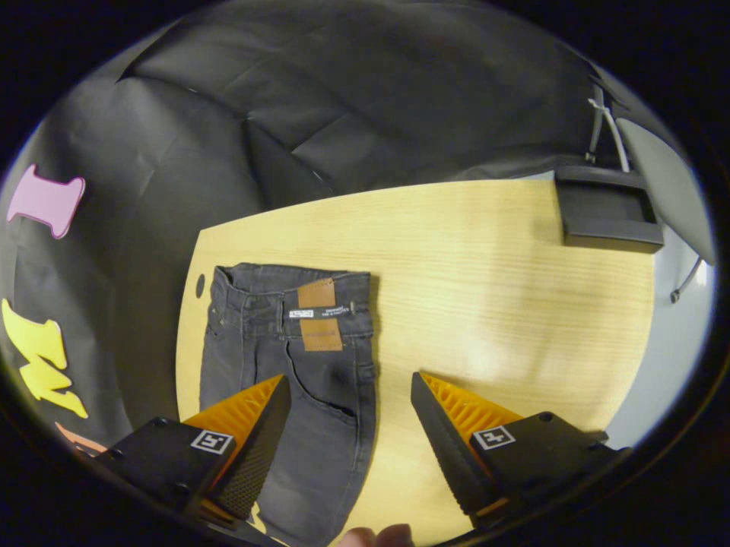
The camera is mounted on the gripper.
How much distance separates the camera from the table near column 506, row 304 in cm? 14.0 cm
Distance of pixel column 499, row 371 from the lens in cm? 13.0 cm
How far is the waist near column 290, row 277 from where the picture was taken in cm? 23.9 cm
